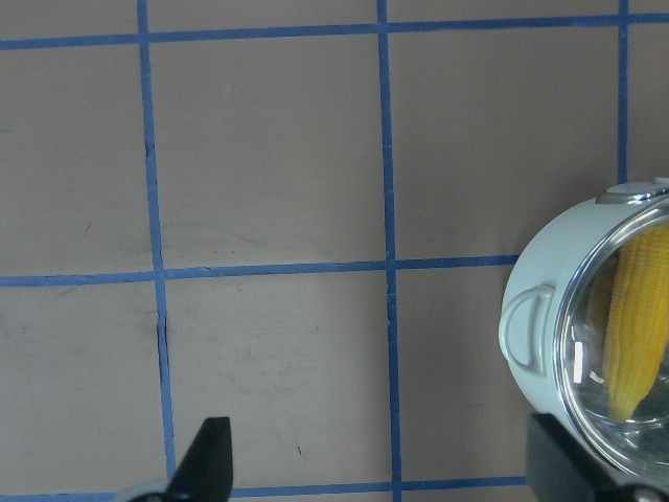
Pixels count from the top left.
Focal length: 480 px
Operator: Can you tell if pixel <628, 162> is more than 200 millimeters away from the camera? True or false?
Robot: True.
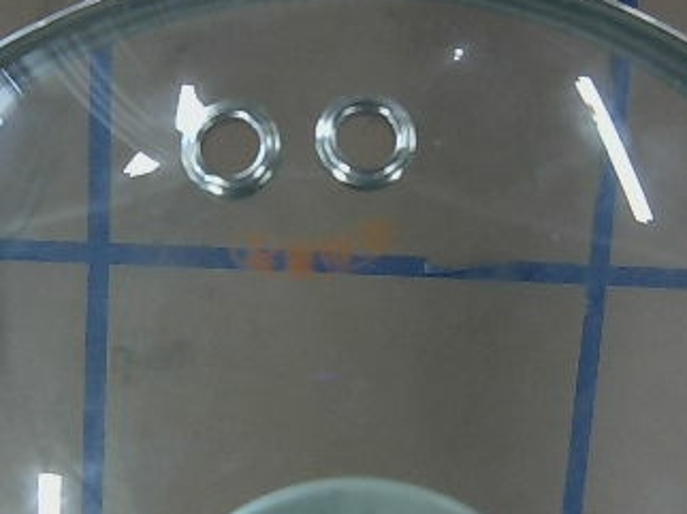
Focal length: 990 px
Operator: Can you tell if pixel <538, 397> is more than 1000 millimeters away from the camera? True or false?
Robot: False.
